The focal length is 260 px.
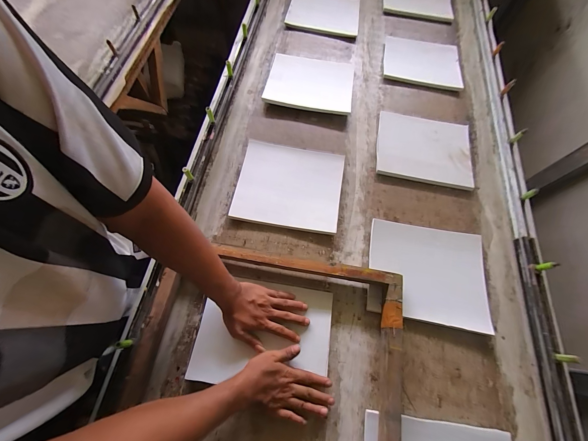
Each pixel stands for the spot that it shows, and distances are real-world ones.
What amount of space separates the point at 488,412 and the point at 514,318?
0.205 m

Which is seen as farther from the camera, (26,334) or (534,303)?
(534,303)

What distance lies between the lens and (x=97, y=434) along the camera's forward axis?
0.311 m

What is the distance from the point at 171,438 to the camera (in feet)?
1.115

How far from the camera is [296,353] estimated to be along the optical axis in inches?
19.64

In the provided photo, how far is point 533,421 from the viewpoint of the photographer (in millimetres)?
499

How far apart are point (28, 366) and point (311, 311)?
1.405ft

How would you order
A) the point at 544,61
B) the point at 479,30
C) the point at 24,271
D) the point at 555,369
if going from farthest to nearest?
the point at 544,61 → the point at 479,30 → the point at 555,369 → the point at 24,271

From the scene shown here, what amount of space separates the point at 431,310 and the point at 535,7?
1.488 m

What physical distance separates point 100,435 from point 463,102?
1.106m

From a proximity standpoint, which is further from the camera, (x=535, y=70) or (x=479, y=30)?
(x=535, y=70)

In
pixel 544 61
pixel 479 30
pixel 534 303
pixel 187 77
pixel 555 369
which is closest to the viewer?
pixel 555 369

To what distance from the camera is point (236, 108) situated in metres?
0.756

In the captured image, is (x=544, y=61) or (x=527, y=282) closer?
(x=527, y=282)

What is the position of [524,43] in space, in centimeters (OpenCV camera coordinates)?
(104.0, -79.8, 115.7)

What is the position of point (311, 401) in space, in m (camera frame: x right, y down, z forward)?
(0.034, 0.340, 0.481)

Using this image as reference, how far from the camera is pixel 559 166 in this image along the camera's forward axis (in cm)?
90.0

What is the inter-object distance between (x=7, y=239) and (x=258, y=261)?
38.4 cm

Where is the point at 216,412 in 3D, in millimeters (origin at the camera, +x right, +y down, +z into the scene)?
(-118, 291, 389)

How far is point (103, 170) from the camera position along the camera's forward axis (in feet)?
0.903

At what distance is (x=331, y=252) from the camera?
61.9cm

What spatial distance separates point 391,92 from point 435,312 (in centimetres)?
65.3

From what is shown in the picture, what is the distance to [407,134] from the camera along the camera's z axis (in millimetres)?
738
